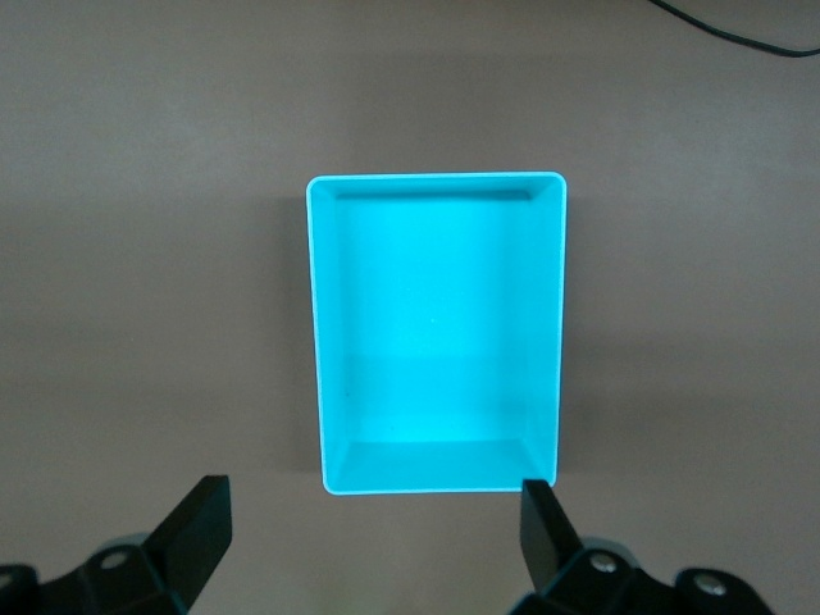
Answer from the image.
Is the turquoise bin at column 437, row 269 positioned to the left or right of the gripper in this frame?

Easy: right.

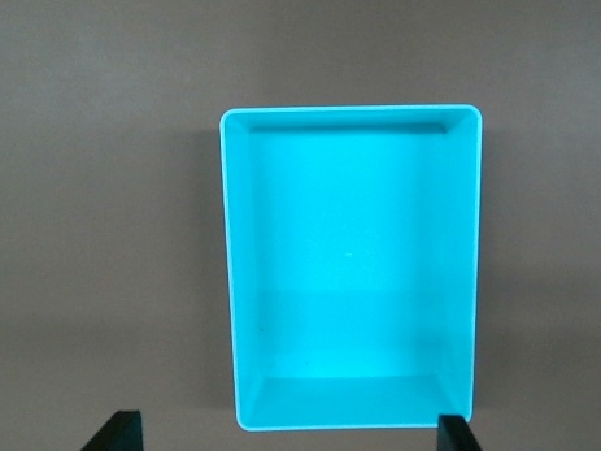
Is the turquoise bin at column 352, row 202 positioned to the left or right of the gripper in this frame?

Easy: right.

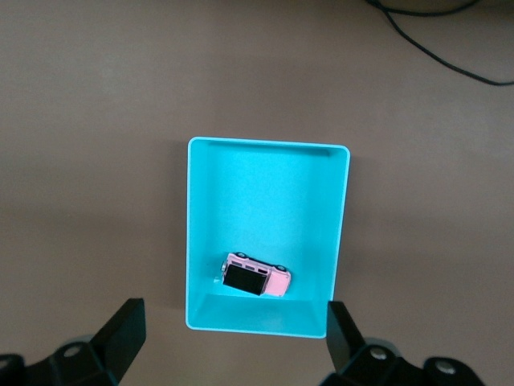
Is the turquoise bin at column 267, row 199 positioned to the left or right of the gripper in this frame?

Easy: right.

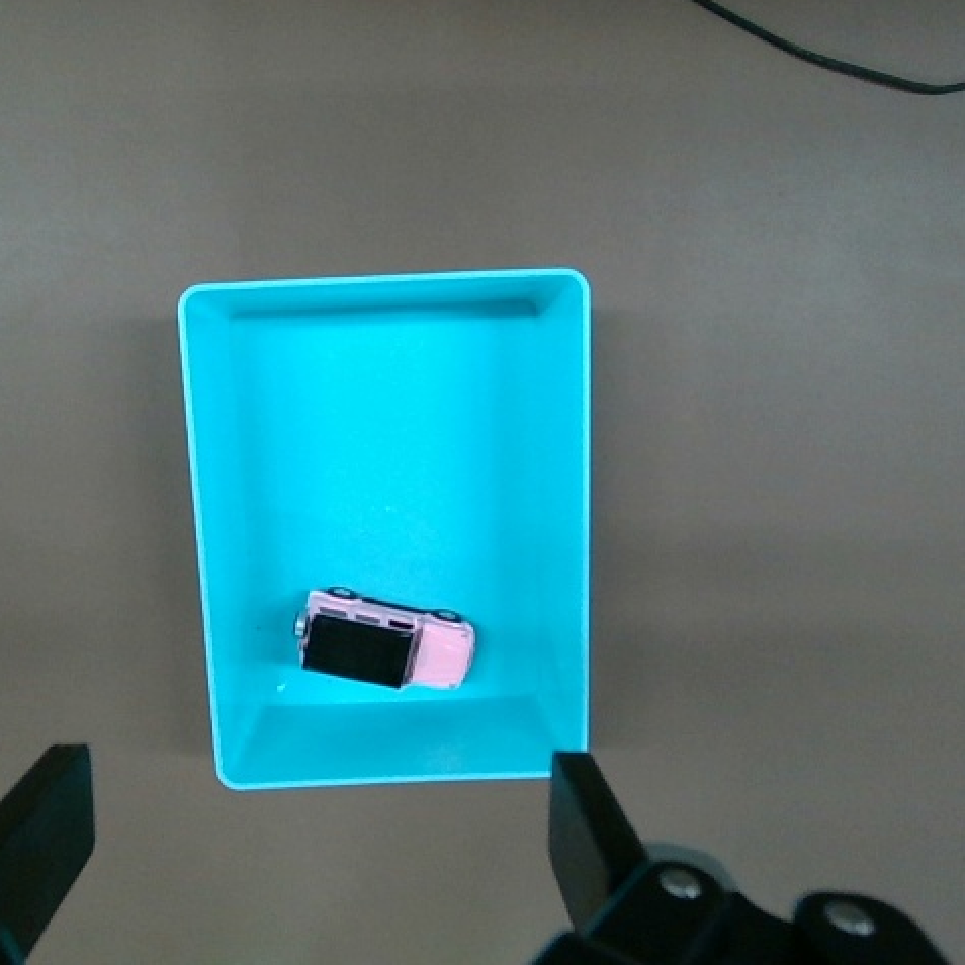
Is the turquoise bin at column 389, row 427 positioned to the left or right of the gripper in this frame?

Easy: right.

